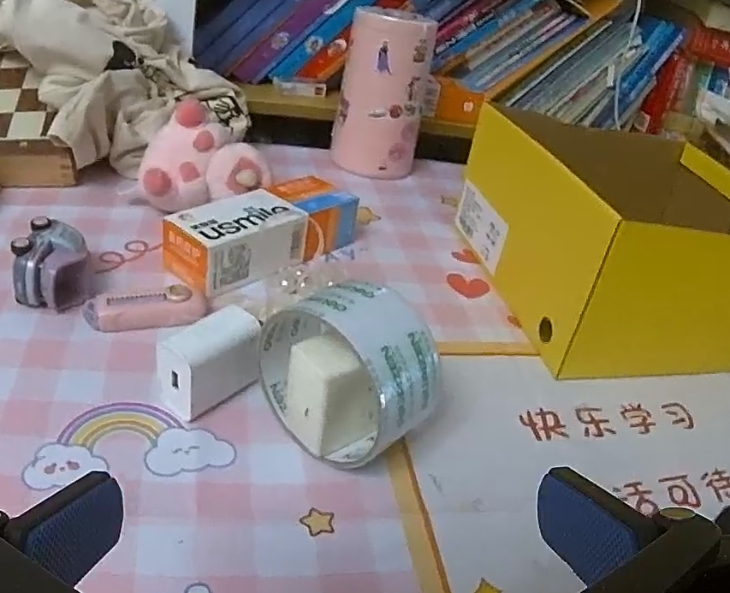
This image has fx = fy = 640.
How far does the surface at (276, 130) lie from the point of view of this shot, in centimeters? Approximately 70.5 centimeters.
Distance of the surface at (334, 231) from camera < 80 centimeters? yes
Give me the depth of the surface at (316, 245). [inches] That's 18.6 inches.
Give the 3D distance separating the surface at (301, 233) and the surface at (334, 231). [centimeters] They're about 3.6 centimeters apart.
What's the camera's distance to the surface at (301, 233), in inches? Somewhere near 18.0 inches.
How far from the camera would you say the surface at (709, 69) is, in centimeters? Maybe 79.3 centimeters.
